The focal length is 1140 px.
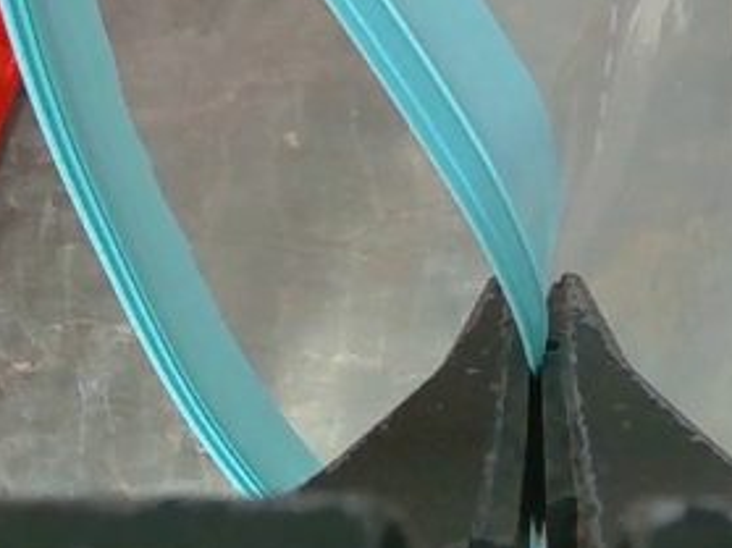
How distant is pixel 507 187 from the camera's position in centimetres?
10.5

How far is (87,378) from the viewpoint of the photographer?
0.368 meters

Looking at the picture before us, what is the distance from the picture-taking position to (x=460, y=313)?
34.0 cm

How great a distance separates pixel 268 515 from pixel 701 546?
0.013 m

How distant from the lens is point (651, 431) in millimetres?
92

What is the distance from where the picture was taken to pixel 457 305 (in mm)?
340

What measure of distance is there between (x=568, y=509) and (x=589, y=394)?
0.083ft

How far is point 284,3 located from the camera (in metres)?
0.359

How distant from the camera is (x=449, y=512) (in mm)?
78

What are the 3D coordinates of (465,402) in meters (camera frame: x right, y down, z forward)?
(0.009, 0.011, 0.102)

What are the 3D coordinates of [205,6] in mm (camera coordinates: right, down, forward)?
(-49, -85, 365)

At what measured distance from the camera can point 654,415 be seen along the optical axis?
0.096 meters

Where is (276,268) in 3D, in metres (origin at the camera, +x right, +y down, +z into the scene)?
(-0.025, -0.002, 0.355)

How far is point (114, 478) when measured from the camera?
14.35 inches

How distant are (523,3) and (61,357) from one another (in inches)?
7.03

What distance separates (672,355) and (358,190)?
0.349 feet
